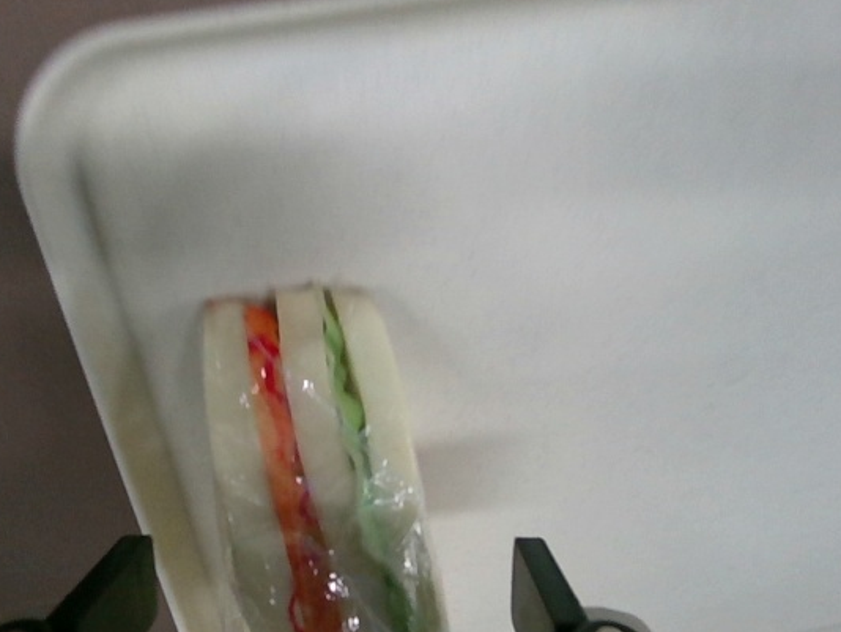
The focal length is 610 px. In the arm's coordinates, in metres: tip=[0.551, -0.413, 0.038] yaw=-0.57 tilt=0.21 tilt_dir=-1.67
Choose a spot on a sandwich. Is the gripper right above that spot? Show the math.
Sandwich: at (325, 501)
Going straight down, the gripper lands at: (338, 545)
Offset right in the picture ~ -0.003 m
Offset up in the picture ~ 0.023 m
Picture right, in the arm's axes = (cos(yaw), sin(yaw)) = (cos(-0.57), sin(-0.57)) = (0.842, -0.540)
Picture up, in the arm's axes = (-sin(yaw), cos(yaw)) = (0.540, 0.842)
Move = offset right * picture right + offset up * picture up = -0.003 * (0.842, -0.540) + 0.023 * (0.540, 0.842) = (0.010, 0.021) m
Goal = tip + move = (0.551, -0.413) + (0.010, 0.021) = (0.561, -0.392) m
Distance to move = sqrt(0.010**2 + 0.021**2) = 0.023 m
Lined up (within 0.02 m)? 0.023 >= 0.02, so no
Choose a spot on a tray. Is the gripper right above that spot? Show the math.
Tray: at (633, 249)
Going straight down, the gripper lands at: (338, 545)
Offset right in the picture ~ 0.091 m
Offset up in the picture ~ 0.070 m
Picture right, in the arm's axes = (cos(yaw), sin(yaw)) = (cos(-0.57), sin(-0.57)) = (0.842, -0.540)
Picture up, in the arm's axes = (-sin(yaw), cos(yaw)) = (0.540, 0.842)
Move = offset right * picture right + offset up * picture up = 0.091 * (0.842, -0.540) + 0.070 * (0.540, 0.842) = (0.114, 0.010) m
Goal = tip + move = (0.551, -0.413) + (0.114, 0.010) = (0.665, -0.403) m
Distance to move = sqrt(0.114**2 + 0.010**2) = 0.114 m
Lined up (within 0.02 m)? 0.114 >= 0.02, so no
